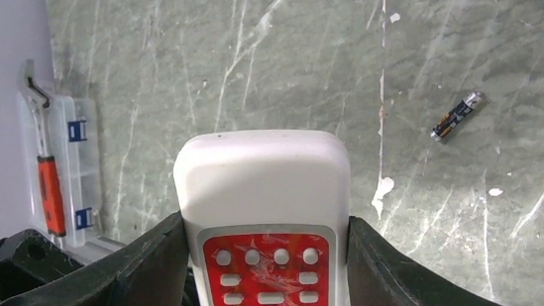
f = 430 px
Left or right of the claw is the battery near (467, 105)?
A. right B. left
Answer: A
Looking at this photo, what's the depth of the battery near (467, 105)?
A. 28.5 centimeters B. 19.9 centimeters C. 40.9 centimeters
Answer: A
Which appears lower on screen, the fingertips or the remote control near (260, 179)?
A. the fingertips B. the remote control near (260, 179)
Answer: A
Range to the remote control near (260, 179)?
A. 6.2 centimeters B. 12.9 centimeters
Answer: B
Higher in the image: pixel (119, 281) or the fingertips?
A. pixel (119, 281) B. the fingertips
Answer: B
